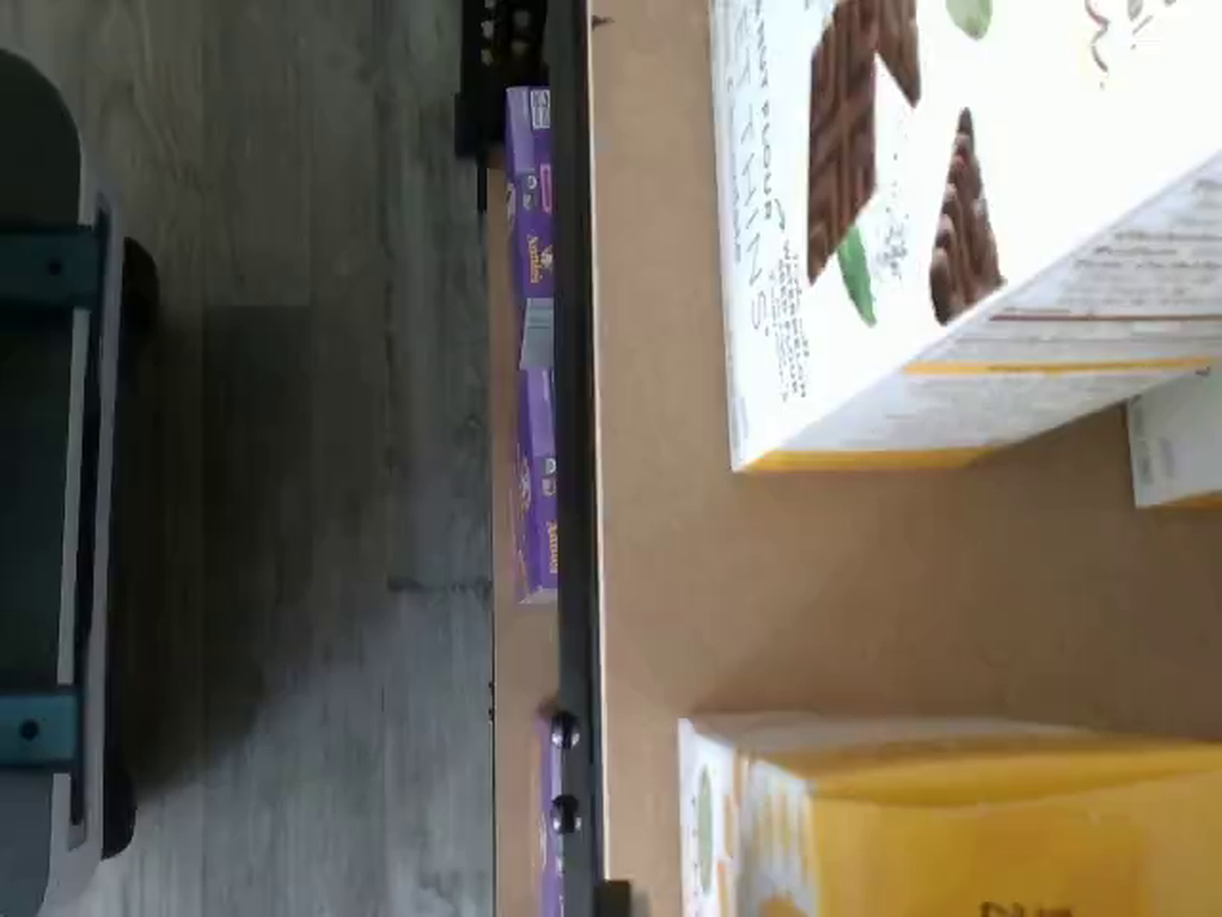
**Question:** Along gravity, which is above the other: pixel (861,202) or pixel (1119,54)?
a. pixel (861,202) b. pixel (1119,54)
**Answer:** b

